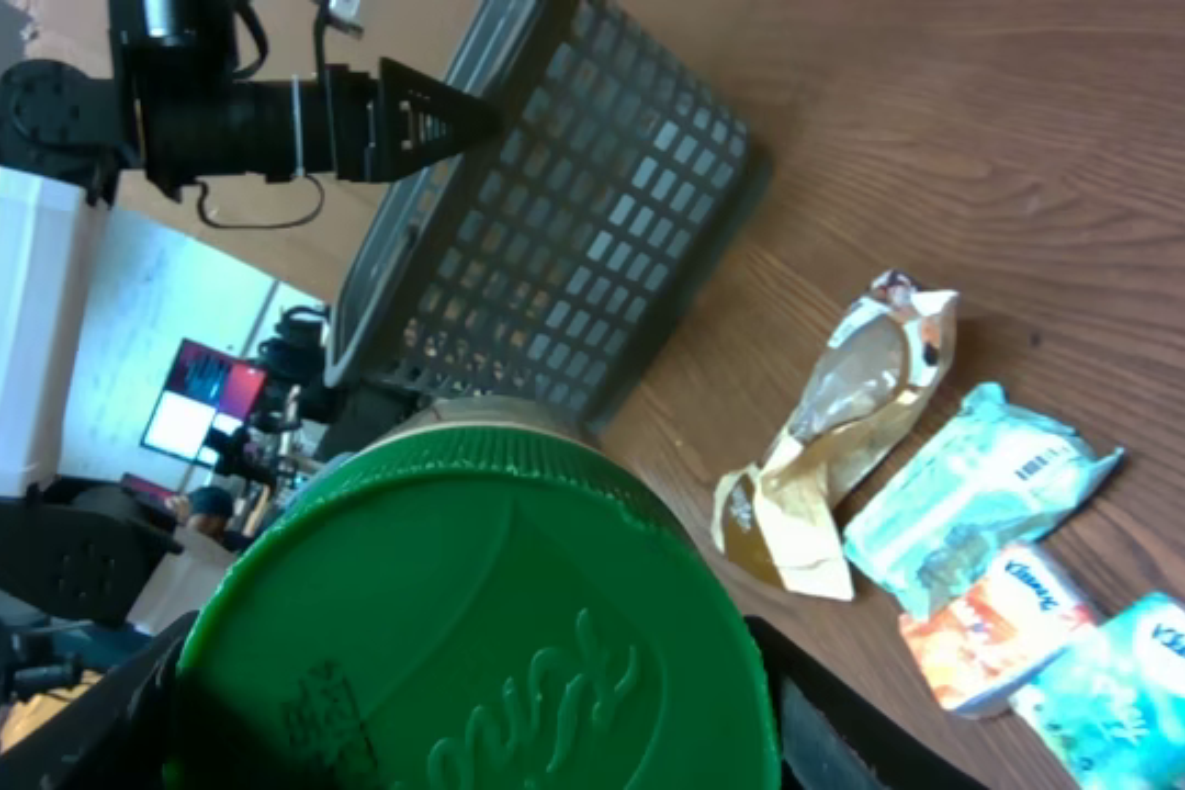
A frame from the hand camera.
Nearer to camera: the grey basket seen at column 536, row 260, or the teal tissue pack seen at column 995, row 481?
the teal tissue pack
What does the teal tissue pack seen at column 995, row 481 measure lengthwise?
114 millimeters
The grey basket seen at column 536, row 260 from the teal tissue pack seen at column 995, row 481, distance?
384 millimeters
